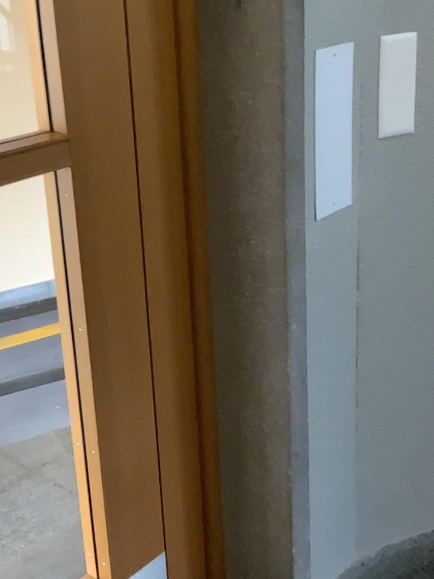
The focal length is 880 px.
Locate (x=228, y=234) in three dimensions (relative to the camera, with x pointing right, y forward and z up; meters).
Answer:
(0.02, 1.67, 0.10)

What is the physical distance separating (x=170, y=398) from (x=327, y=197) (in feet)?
1.68

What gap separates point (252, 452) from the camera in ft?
6.01

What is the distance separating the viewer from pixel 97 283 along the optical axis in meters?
1.54

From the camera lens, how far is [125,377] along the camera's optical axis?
1654 mm

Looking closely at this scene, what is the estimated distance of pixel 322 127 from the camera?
173 centimetres

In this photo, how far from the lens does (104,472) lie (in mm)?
1662

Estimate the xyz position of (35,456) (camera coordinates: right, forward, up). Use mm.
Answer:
(-570, 2746, -522)

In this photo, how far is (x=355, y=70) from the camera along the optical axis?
1.74m

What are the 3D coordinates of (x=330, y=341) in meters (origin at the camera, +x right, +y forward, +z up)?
(0.24, 1.91, -0.11)

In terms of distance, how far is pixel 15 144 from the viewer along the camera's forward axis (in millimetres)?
1345

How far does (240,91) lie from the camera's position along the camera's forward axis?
5.09ft

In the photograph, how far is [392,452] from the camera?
7.06 feet
